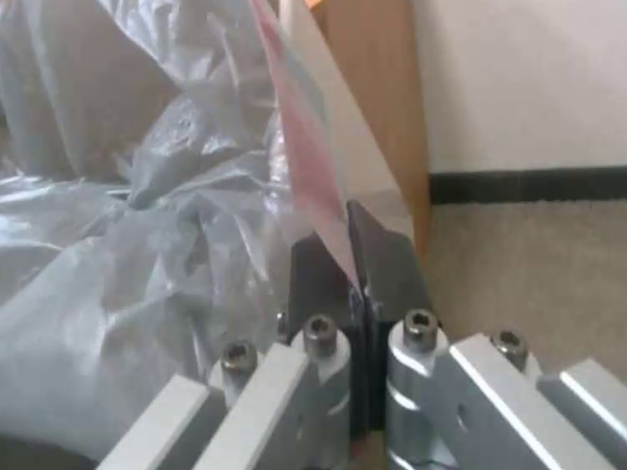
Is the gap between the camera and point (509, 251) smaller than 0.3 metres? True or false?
false
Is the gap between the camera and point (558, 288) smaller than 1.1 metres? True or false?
true
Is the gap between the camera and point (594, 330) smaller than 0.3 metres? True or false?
false
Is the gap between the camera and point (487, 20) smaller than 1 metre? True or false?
true
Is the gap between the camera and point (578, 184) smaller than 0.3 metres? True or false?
false
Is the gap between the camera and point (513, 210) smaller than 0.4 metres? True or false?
false
